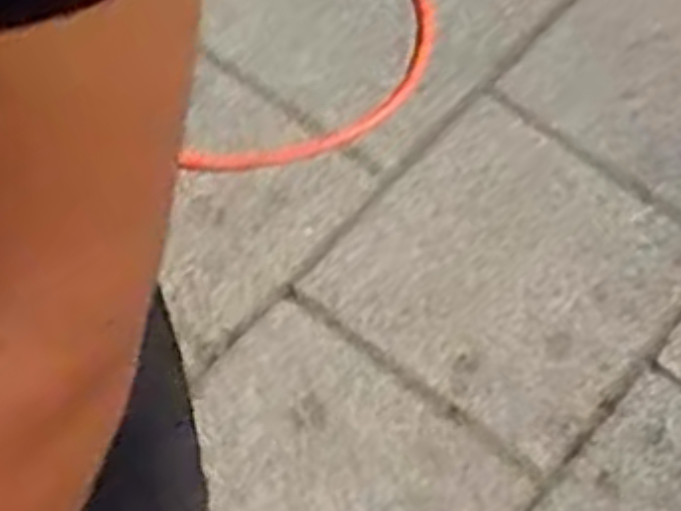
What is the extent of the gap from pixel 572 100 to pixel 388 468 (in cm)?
37.6

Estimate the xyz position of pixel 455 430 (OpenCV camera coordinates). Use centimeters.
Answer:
(8.5, 12.9, 86.5)

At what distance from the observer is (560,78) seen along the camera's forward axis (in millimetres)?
1040

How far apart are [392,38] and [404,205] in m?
0.162

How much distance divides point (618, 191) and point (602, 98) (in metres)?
0.116

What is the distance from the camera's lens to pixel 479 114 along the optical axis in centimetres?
98.6

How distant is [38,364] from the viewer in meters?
0.257

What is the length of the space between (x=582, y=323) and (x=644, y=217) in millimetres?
102

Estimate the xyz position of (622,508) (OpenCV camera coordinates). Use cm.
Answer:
(20.4, 18.2, 83.7)

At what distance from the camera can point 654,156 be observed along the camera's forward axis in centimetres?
96.7

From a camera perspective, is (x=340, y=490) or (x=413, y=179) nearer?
(x=340, y=490)

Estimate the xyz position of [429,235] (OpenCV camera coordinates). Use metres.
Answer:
(0.072, -0.016, 0.957)

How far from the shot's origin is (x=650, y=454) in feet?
2.814

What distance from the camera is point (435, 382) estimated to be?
888mm

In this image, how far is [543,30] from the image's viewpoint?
3.398 feet

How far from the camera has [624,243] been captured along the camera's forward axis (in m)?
0.929

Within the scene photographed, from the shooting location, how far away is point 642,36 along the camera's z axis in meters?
1.060

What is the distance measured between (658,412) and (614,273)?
118 millimetres

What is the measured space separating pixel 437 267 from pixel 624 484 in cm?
22.5

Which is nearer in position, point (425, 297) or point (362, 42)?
point (425, 297)
